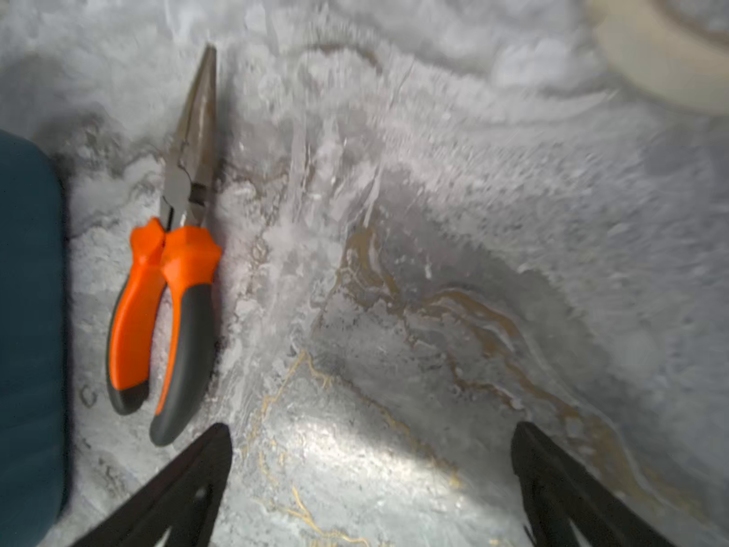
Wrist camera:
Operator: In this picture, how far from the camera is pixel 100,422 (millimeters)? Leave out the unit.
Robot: 174
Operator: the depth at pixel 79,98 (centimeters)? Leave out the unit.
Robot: 18.8
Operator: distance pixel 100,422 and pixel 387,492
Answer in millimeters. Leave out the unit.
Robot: 164
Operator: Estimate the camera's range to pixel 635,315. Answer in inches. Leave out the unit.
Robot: 3.6
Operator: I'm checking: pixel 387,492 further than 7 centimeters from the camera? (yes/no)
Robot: yes
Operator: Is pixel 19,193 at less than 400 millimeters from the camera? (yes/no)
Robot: yes
